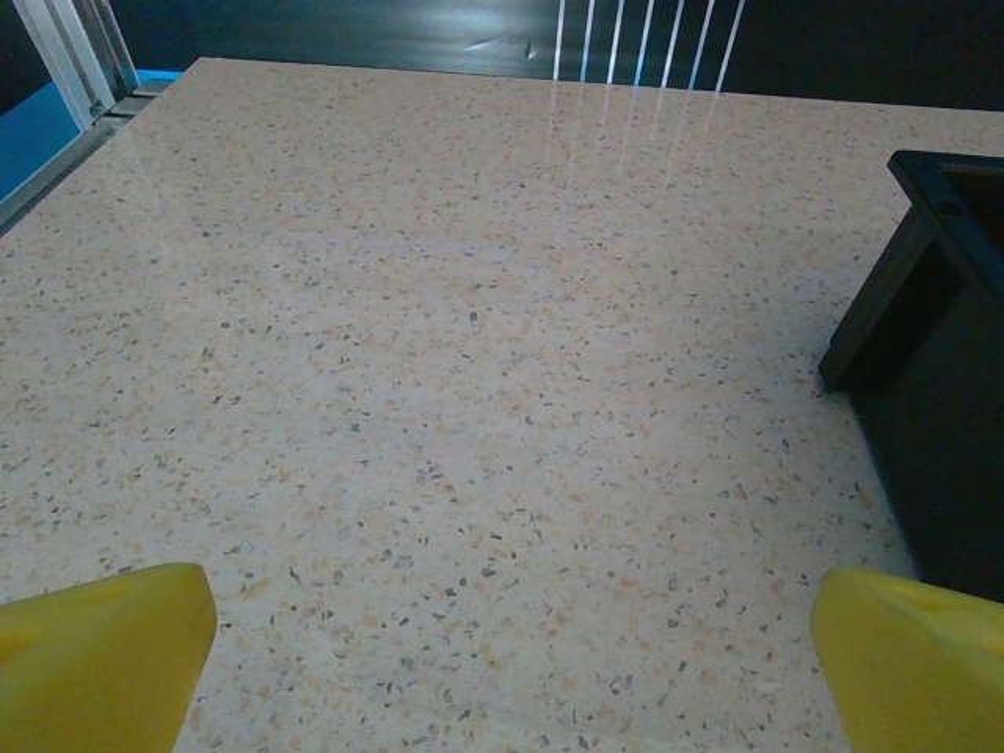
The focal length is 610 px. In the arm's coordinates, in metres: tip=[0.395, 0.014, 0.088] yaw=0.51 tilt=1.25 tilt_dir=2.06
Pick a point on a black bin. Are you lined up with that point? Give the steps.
Black bin: pixel (942, 394)
Where the gripper would land, going straight down: (493, 737)
Offset right in the image ≈ 0.127 m
Offset up in the image ≈ 0.080 m
Image right, in the arm's axes = (cos(yaw), sin(yaw)) = (cos(0.51), sin(0.51)) = (0.873, 0.488)
Image up, in the arm's axes = (-sin(yaw), cos(yaw)) = (-0.488, 0.873)
Move = offset right × image right + offset up × image up = 0.127 × (0.873, 0.488) + 0.080 × (-0.488, 0.873) = (0.072, 0.132) m
Target = tip + move = (0.395, 0.014) + (0.072, 0.132) = (0.467, 0.146) m
Distance to move = √(0.072² + 0.132²) = 0.150 m
Lined up (within 0.02 m)? 0.150 ≥ 0.02, so no
